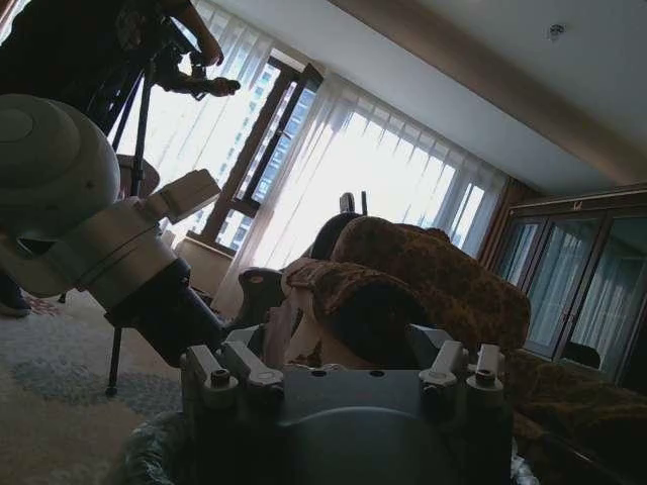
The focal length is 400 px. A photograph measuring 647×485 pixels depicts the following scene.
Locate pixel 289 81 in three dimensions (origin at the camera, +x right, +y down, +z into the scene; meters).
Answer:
(-0.267, -1.527, 3.659)

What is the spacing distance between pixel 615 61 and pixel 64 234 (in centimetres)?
309.2

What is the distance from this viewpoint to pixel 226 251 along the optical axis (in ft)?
11.602

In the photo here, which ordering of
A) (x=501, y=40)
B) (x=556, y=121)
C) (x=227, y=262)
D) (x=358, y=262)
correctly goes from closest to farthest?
(x=358, y=262), (x=501, y=40), (x=556, y=121), (x=227, y=262)

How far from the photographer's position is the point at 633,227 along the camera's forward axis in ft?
8.554

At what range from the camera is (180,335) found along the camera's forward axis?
0.950 ft

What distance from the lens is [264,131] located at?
3618 millimetres

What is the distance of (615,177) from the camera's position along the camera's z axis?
312.1 cm

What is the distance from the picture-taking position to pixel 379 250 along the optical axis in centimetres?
162.2

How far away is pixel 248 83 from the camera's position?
355.4cm

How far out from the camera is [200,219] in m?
3.481

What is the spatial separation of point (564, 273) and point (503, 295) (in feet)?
5.150

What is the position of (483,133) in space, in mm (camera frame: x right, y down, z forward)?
(1410, -955, 3355)

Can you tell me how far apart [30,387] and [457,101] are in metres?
3.138

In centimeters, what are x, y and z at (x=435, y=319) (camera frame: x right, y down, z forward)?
(45.2, 28.8, 152.9)

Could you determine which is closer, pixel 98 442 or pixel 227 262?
pixel 98 442

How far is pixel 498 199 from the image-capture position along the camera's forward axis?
389.7 cm

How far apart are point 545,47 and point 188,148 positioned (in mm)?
2792

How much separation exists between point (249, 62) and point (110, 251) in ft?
12.381

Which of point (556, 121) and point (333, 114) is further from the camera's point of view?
point (333, 114)

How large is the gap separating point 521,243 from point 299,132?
2.256 m

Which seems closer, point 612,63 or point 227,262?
point 612,63

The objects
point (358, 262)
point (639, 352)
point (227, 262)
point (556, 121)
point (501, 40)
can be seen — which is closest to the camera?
point (358, 262)
